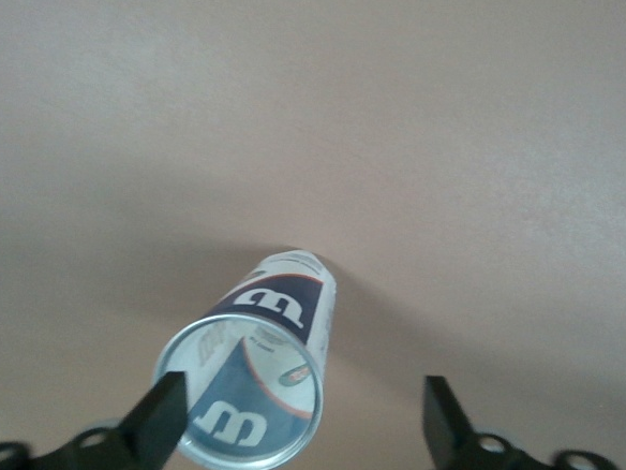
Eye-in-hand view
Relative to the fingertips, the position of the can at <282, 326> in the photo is higher.
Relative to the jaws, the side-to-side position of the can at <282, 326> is 1.3 cm left.
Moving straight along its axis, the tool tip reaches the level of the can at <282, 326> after 3.5 cm.
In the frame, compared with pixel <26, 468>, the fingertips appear higher.
